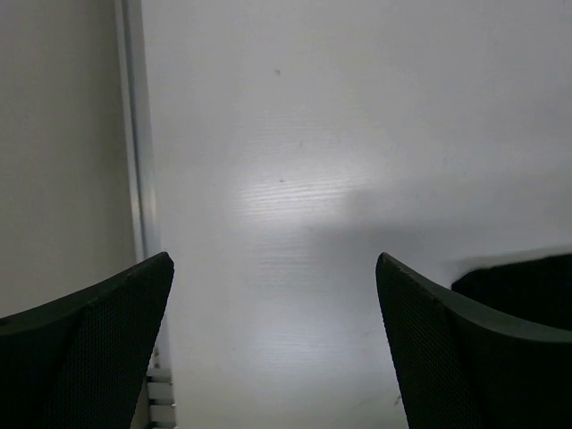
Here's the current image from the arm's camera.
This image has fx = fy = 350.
Report the depth value at the spot at x=195, y=152. [cm]
39.5cm
If you stretched a string from the spot at x=103, y=205 straight to the spot at x=137, y=135, how long would it be (cm)?
9.1cm
So how far is the spot at x=195, y=152 from the spot at x=386, y=167 (cm)?
20.9cm
In the actual world, the spot at x=155, y=184 is how far from the spot at x=238, y=292 (cm)?
15.9cm
